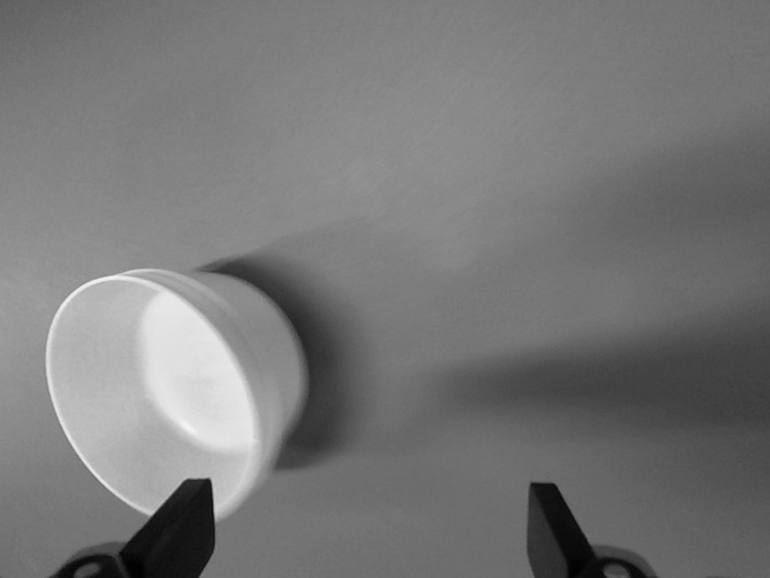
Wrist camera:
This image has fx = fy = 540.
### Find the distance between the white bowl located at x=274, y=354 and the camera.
24.5 cm

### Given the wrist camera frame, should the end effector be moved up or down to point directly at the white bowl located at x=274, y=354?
up

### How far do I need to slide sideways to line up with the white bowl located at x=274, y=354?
left by 5.1 cm

